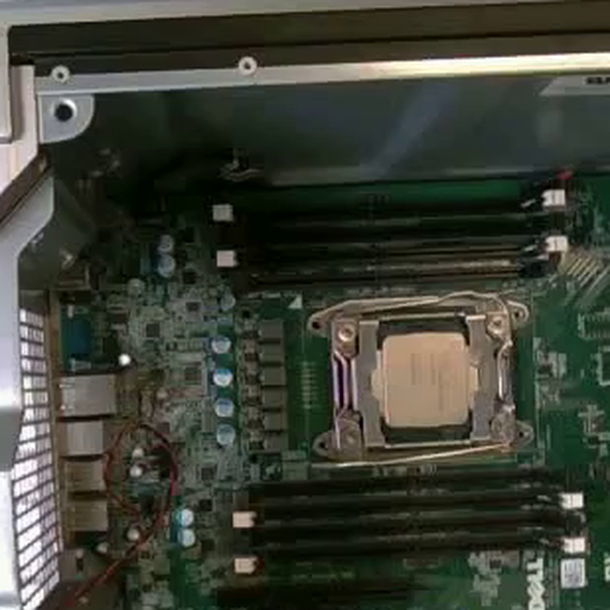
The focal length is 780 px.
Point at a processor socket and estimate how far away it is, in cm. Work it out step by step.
Position in the image: (423, 366)
Endpoints: (332, 380), (509, 374)
Span in pixels = sqrt((509 - 332)^2 + (380 - 374)^2) = 177 px
True span: about 8.1 cm
Depth = focal length * true span / span in pixels = 780 * 8.1 / 177 = 35.7 cm
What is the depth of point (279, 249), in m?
0.355
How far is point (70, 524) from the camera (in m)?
0.339
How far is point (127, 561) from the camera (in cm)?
36.1
